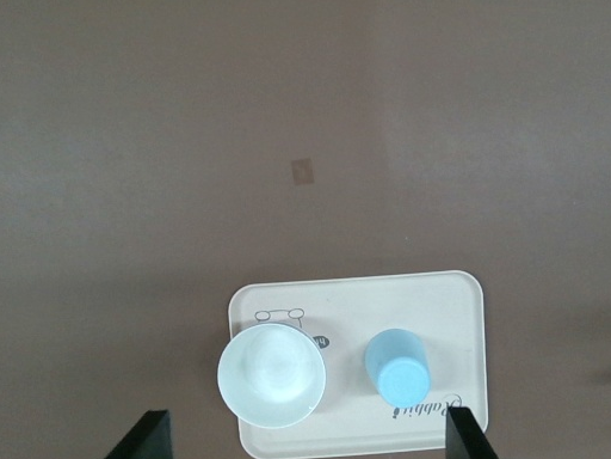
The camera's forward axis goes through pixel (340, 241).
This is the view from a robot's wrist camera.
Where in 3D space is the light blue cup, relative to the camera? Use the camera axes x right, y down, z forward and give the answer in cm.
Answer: (5.9, 12.9, 48.1)
